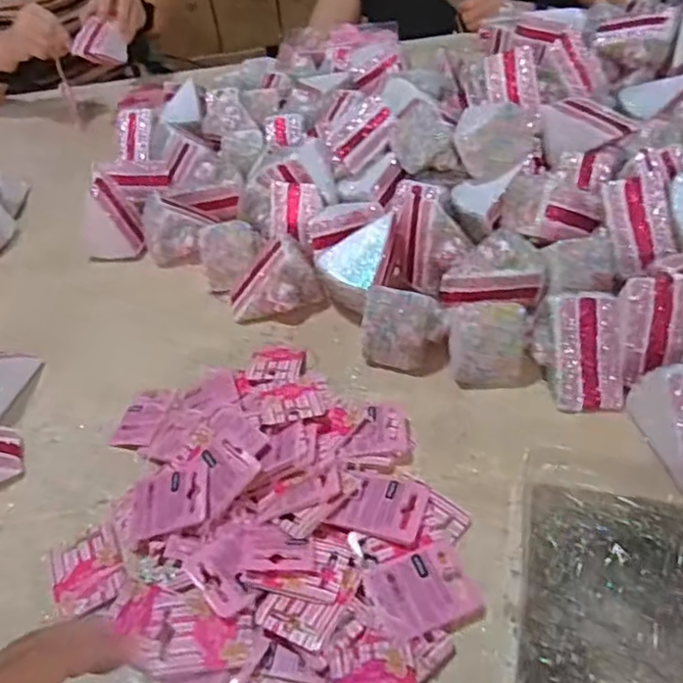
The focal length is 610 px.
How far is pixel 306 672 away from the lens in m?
0.36

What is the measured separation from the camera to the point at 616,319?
19.12 inches

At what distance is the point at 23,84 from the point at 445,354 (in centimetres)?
105.2

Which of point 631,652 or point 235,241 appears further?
point 235,241

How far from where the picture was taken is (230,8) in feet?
7.63

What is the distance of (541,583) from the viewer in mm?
393

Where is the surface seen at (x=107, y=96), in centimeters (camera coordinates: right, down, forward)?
(-42.9, -44.9, 110.0)

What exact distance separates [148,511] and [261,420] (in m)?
0.10

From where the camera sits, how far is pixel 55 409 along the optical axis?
538mm

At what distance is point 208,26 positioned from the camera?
2.32m

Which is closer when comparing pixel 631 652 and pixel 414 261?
pixel 631 652

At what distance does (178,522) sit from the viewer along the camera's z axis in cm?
41.8

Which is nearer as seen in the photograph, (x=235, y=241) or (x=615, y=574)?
(x=615, y=574)

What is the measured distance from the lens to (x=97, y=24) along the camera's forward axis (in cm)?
95.6

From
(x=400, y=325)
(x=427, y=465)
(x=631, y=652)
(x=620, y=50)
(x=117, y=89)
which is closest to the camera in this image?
(x=631, y=652)

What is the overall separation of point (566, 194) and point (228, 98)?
1.713ft

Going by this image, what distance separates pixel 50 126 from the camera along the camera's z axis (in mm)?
1006

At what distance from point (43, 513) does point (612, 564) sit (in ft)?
1.32

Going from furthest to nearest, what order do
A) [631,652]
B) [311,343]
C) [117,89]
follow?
[117,89] > [311,343] > [631,652]

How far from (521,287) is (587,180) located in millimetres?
139

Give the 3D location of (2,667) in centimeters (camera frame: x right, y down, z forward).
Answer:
(-14.3, 13.7, 25.7)

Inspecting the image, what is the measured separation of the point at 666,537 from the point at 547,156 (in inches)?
17.40

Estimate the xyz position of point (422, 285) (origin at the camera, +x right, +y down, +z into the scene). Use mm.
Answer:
(77, -54, 591)
